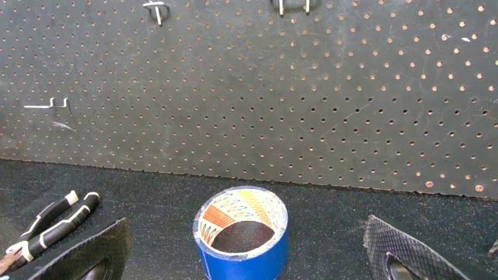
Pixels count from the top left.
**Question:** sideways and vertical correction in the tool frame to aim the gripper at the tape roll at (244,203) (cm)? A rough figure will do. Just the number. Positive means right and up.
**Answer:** [-1, -12]

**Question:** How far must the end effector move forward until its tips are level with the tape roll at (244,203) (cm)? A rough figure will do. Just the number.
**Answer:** 14

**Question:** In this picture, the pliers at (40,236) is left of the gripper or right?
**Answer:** left

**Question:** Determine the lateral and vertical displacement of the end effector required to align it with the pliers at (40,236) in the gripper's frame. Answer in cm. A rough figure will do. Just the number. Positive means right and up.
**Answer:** [-24, -15]

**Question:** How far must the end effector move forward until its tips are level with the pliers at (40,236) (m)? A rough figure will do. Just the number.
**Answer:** 0.12

